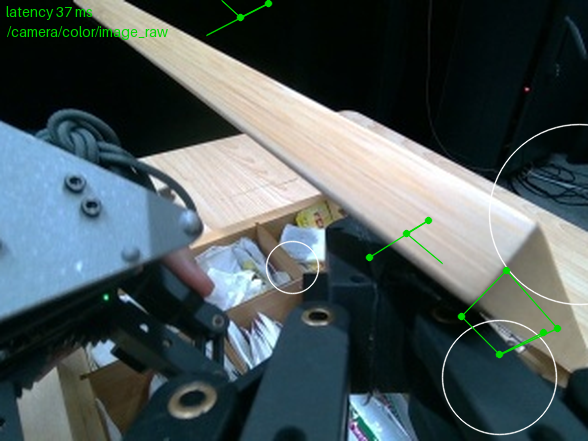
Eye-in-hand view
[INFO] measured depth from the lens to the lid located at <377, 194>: 0.066 meters
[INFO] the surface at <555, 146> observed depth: 1.850 meters
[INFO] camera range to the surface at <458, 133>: 1.649 meters
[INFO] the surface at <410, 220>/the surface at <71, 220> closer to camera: the surface at <410, 220>
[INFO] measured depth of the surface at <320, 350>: 0.061 meters
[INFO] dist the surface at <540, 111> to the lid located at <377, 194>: 1.847 meters
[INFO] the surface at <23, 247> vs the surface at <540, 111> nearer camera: the surface at <23, 247>
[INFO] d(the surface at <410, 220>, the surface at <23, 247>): 0.082 meters
